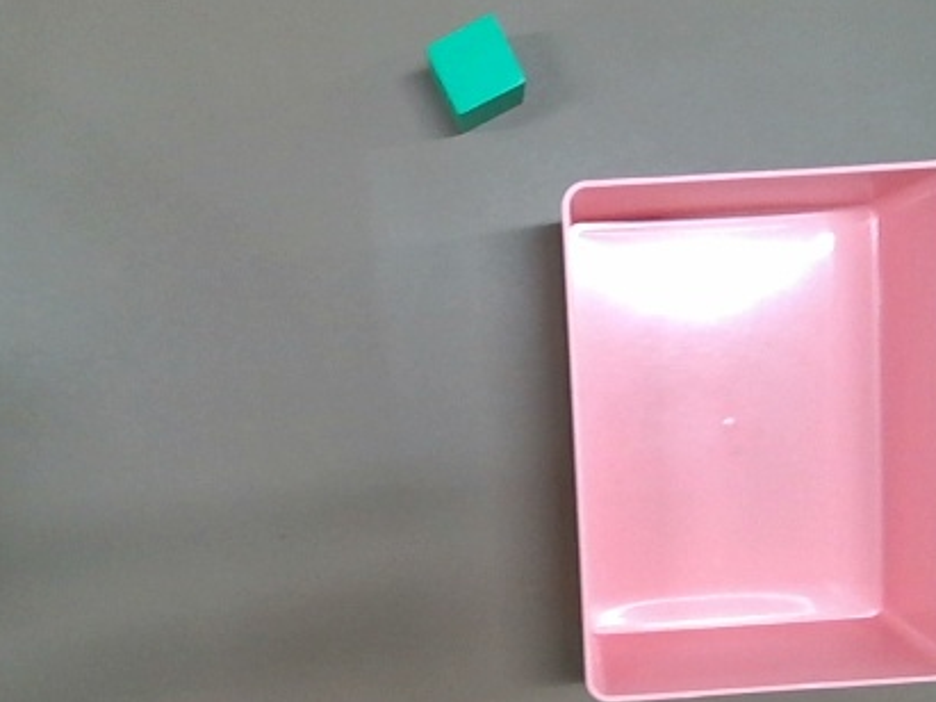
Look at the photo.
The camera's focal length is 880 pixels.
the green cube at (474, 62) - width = 51 millimetres
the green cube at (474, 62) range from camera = 570 millimetres
